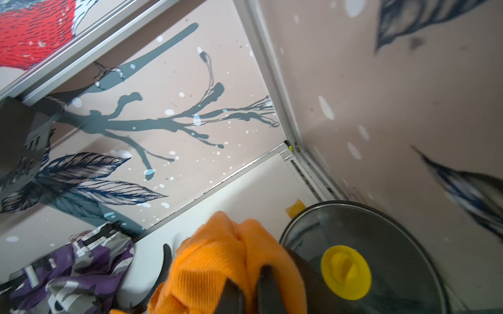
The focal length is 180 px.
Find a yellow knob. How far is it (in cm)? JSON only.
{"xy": [345, 271], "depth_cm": 18.7}
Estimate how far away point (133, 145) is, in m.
0.444
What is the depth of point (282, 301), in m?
0.061
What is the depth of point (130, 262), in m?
0.520
